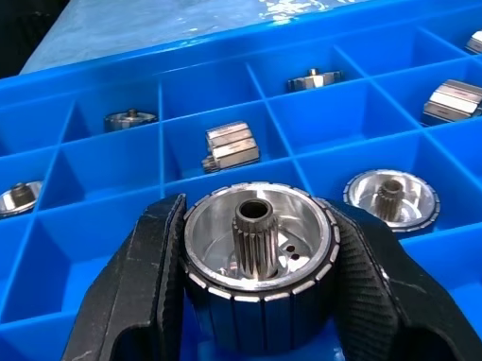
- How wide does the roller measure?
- 31mm or so.
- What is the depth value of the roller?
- Estimated at 76mm.
